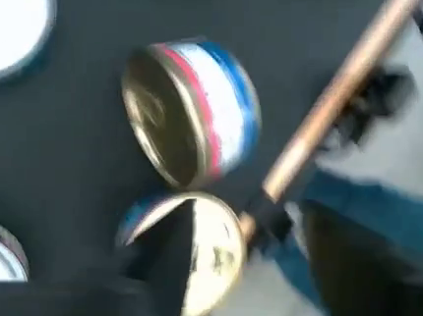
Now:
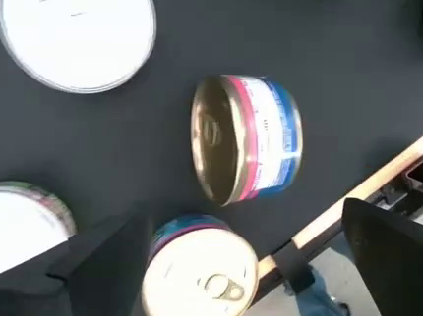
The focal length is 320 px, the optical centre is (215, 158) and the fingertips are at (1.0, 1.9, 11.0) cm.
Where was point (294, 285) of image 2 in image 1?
[277, 232]
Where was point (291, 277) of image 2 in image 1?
[272, 225]
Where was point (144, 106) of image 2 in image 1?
[63, 90]
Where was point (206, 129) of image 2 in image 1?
[147, 109]
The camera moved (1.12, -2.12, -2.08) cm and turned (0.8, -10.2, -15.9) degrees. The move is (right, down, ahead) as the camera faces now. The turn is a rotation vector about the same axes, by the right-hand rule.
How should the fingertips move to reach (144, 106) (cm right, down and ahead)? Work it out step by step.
In image 1: (63, 90)
Lens distortion: small
Without the rotation = (63, 90) rotated by (-0.8, 10.2, 15.9) degrees = (149, 69)
Disparity in y = 69 − 106 = -37 px
Pixels from centre = 69 − 158 = -89 px
Depth = (focal length × move down − pixels from centre × move ahead) / disparity = (320 × (-2.12) − (-89) × (-2.08)) / (-37) = (-678.4 − 185.12) / (-37) = -863.52 / (-37) = 23.3 cm
Right of the camera = (x − centre x) × depth / focal length = (144 − 215) × 23.3 / 320 = -5.2 cm
Down from the camera = (y − centre y) × depth / focal length = (106 − 158) × 23.3 / 320 = -3.8 cm
Offset = (right, down, depth) − fingertips = (-5.2, -3.8, 23.3) − (1.0, 1.9, 11.0) = (-6.2, -5.7, 12.3) cm
Between the fingers? no
